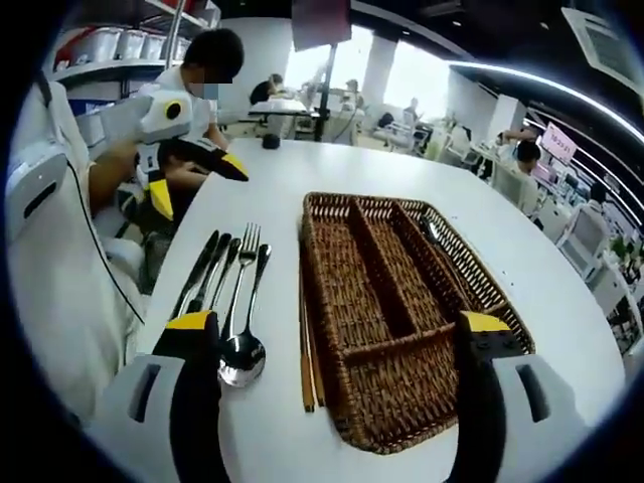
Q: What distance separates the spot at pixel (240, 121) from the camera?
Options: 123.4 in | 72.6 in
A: 123.4 in
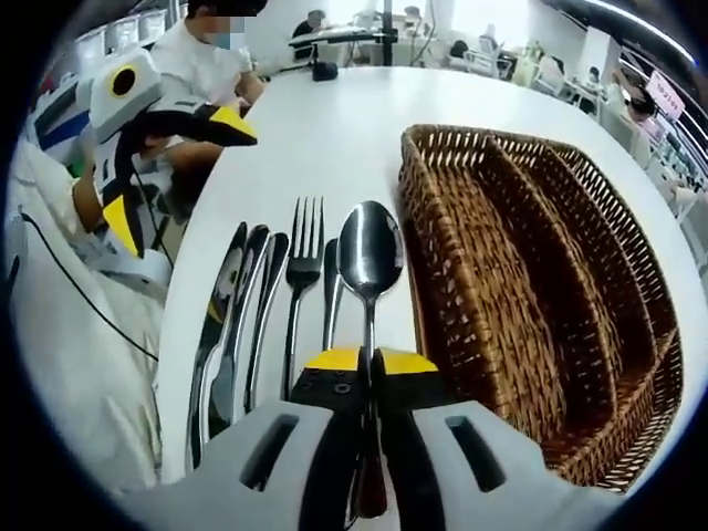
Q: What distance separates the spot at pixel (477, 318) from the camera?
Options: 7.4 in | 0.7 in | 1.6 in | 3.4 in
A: 3.4 in
